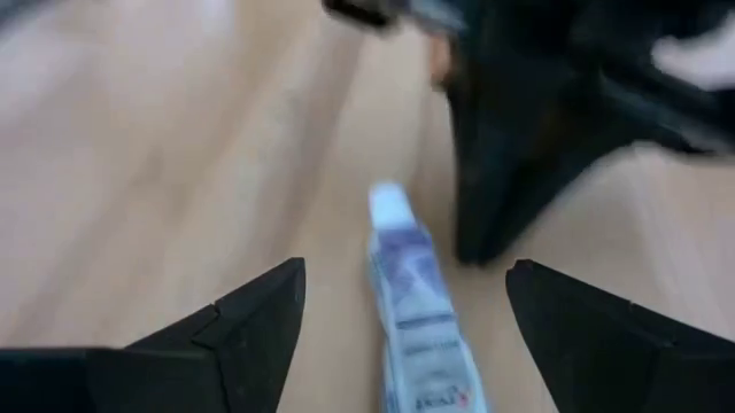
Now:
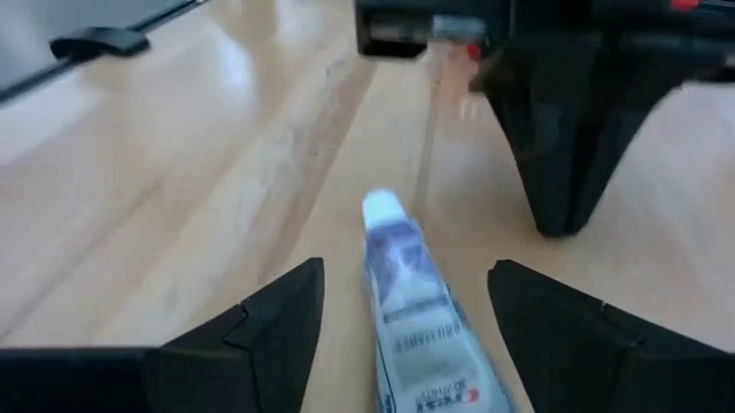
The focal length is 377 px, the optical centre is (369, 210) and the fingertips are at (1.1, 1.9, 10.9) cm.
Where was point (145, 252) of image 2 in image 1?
[152, 244]
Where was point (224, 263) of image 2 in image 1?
[227, 257]
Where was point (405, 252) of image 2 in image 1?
[420, 263]
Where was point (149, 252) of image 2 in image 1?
[156, 244]
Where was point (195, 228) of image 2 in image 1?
[198, 218]
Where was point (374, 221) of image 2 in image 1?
[384, 222]
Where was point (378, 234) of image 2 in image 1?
[390, 238]
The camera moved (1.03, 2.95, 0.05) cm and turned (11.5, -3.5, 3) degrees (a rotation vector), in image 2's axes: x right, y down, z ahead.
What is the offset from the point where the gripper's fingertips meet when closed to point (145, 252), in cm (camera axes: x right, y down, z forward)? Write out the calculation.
In image 1: (152, 244)
Lens distortion: small
Without the rotation = (152, 244) rotated by (-11.5, 3.5, -3) degrees = (178, 331)
Disparity in y = 331 - 252 = 79 px
Pixels from centre = 331 - 210 = 121 px
Depth = (focal length * move down - pixels from centre * move ahead) / disparity = (377 * 2.95 - 121 * 0.05) / 79 = (1112.15 - 6.05) / 79 = 1106.1 / 79 = 14.0 cm
Right of the camera: about -8.5 cm
Down from the camera: about 1.6 cm
From the fingertips = (right, down, depth) - fingertips = (-8.5, 1.6, 14.0) - (1.1, 1.9, 10.9) = (-9.6, -0.3, 3.1) cm
Between the fingers? no
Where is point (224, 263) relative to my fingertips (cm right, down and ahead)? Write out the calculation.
In image 1: (227, 257)
Lens distortion: small
Without the rotation = (227, 257) rotated by (-11.5, 3.5, -3) degrees = (251, 342)
Disparity in y = 342 - 263 = 79 px
Pixels from centre = 342 - 210 = 132 px
Depth = (focal length * move down - pixels from centre * move ahead) / disparity = (377 * 2.95 - 132 * 0.05) / 79 = (1112.15 - 6.6) / 79 = 1105.55 / 79 = 14.0 cm
Right of the camera = (x - centre x) * depth / focal length = (224 - 369) * 14.0 / 377 = -5.4 cm
Down from the camera = (y - centre y) * depth / focal length = (263 - 210) * 14.0 / 377 = 2.0 cm
From the fingertips = (right, down, depth) - fingertips = (-5.4, 2.0, 14.0) - (1.1, 1.9, 10.9) = (-6.5, 0.1, 3.1) cm
Between the fingers? no
